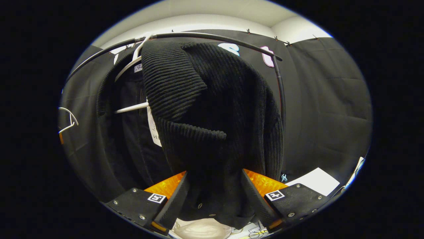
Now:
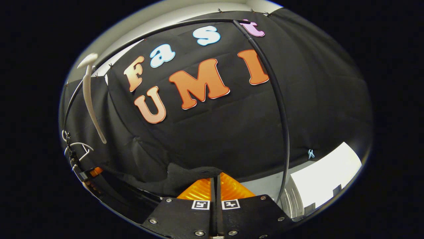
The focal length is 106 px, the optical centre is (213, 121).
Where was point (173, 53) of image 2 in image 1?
hidden
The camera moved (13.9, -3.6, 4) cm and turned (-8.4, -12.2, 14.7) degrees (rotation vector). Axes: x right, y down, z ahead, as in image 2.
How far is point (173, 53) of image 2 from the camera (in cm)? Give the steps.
Same point in image 1: hidden, so can't triangulate
Depth ≈ 65.4 cm
